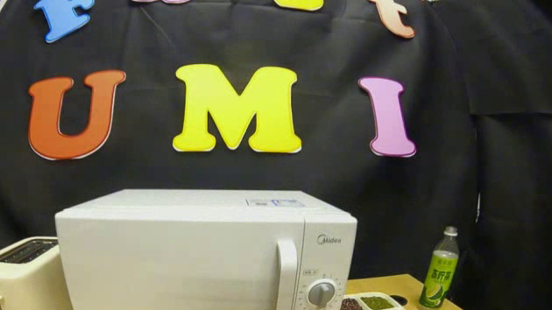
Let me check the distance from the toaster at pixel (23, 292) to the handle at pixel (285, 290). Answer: ~36.1 cm.
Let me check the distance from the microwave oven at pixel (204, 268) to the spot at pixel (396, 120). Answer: ~78.5 cm.
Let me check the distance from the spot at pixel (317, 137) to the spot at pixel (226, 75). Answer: ~32.5 cm.
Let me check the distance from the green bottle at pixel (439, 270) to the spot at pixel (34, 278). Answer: ~72.8 cm.
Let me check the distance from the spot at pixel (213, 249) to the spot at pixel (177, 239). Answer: ~4.6 cm.
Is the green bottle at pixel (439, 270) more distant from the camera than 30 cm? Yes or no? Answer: Yes.
